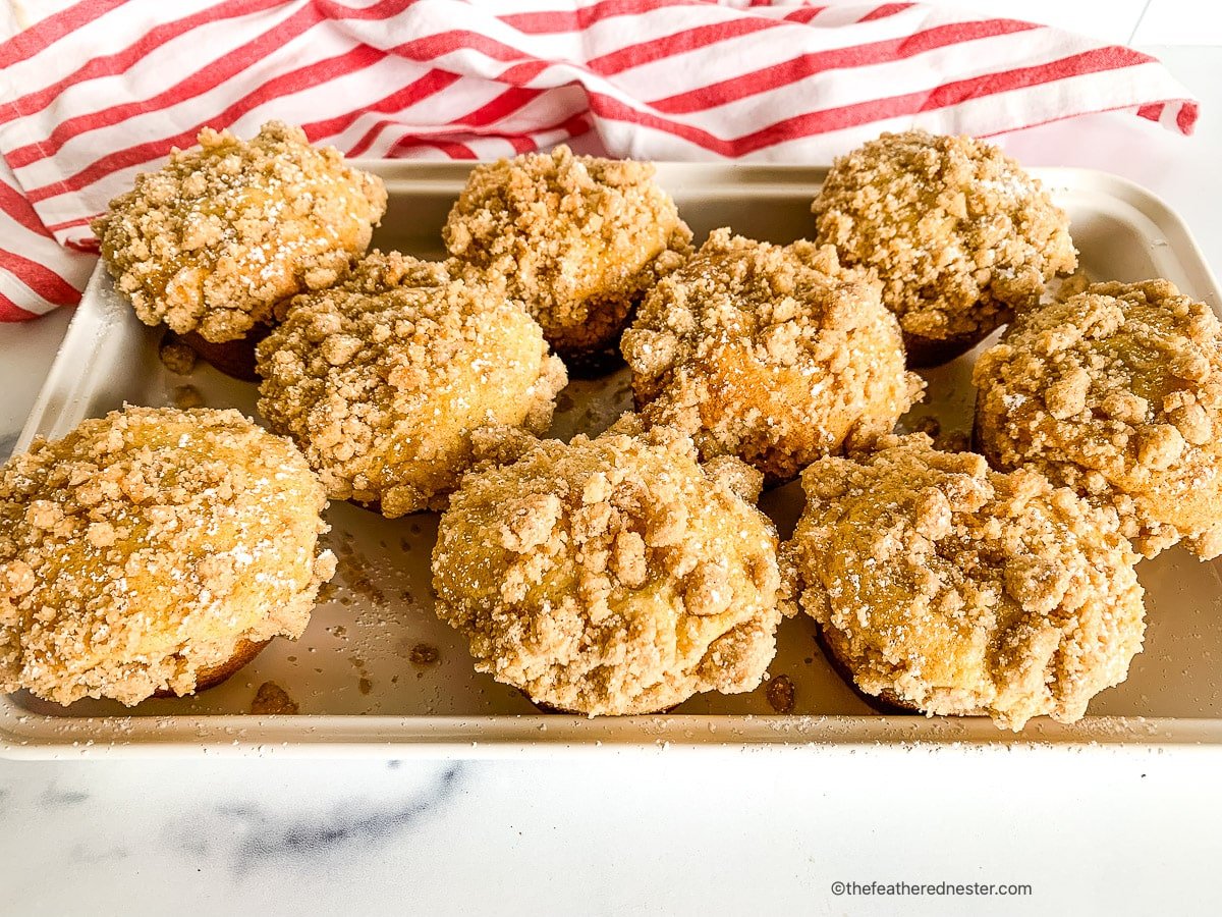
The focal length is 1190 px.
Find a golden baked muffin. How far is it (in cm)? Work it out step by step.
Location: (964, 583)
Opposite edges: (800, 520), (1137, 649)
Size in the image = √((1137 - 800)² + (649 - 520)²) = 361 px
Real size ≈ 8.2 cm
Depth = focal length · real size / size in the image = 1190 · 8.2 / 361 = 27.0 cm
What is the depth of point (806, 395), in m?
0.297
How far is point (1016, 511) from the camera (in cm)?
27.2
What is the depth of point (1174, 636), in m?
0.315
